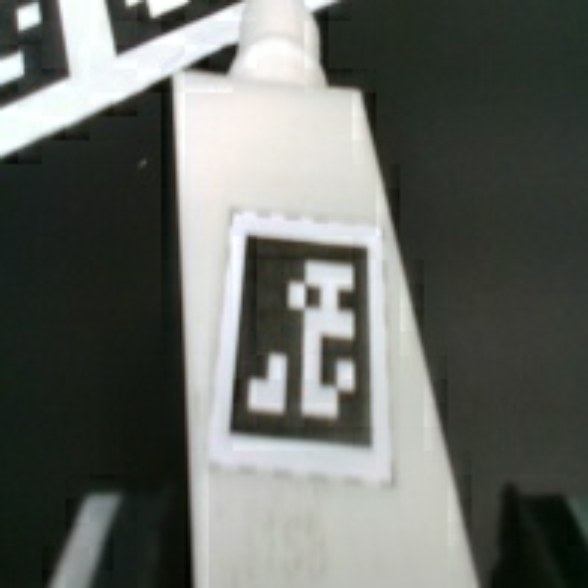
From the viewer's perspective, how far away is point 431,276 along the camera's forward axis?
11.8cm

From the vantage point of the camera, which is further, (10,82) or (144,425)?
(10,82)

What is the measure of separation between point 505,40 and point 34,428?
0.145 meters

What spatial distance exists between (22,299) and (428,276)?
98 mm

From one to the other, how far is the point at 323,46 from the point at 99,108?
6.7 cm

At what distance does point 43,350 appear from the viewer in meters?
0.109

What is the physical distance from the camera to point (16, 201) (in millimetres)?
124

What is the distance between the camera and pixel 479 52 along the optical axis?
14.6 centimetres

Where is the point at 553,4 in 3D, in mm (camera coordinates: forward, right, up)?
(156, 87, 55)

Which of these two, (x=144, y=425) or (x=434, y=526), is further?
(x=144, y=425)

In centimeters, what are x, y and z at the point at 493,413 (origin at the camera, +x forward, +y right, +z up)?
(10.6, 4.5, -1.5)

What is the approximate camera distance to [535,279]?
11.8 cm

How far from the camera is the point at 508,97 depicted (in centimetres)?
14.0

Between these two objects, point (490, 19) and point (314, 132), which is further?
point (490, 19)

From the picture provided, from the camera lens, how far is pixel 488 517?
0.321 feet

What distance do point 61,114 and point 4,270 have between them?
31 millimetres

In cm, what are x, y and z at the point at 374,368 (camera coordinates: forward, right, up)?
(6.9, 1.2, -0.6)

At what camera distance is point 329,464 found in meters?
0.064

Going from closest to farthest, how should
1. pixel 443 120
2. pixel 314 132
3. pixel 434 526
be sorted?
pixel 434 526
pixel 314 132
pixel 443 120

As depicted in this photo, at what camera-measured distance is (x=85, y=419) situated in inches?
4.09

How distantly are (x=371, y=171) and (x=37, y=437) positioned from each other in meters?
0.077

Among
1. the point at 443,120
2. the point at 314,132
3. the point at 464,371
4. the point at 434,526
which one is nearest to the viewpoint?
the point at 434,526

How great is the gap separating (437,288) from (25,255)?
4.00 inches
